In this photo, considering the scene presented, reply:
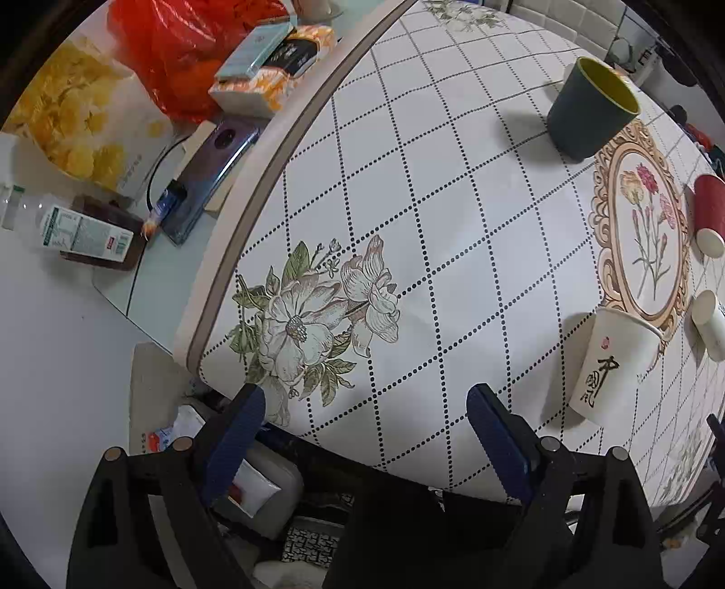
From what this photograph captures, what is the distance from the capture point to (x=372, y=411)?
0.222m

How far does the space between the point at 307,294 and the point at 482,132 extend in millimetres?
233

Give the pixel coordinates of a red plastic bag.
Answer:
(181, 50)

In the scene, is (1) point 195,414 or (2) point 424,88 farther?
(1) point 195,414

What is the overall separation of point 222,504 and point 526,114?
3.134ft

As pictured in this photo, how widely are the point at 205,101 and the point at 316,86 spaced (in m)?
0.142

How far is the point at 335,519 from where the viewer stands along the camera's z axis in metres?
0.568

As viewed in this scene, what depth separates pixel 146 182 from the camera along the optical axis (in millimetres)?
279

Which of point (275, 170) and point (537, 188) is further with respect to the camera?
point (275, 170)

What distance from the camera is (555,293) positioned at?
205mm

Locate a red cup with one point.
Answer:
[709,213]

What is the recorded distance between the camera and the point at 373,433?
0.220 meters

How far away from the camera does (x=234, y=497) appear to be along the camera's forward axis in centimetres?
51.1

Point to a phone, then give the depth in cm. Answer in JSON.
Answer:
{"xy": [213, 168], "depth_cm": 25.1}

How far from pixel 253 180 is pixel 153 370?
0.525 metres

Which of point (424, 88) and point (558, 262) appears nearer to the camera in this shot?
point (558, 262)

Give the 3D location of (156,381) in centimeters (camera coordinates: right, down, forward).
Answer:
(-48.9, 17.3, 50.5)

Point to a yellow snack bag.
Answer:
(68, 109)

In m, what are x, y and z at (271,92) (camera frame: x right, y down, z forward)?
(-0.093, -0.218, 0.207)

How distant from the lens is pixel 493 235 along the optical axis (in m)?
0.215

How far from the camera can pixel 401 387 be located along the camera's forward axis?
8.65 inches

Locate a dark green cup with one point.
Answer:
(589, 109)

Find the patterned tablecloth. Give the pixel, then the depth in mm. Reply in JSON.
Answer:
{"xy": [408, 181], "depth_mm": 227}
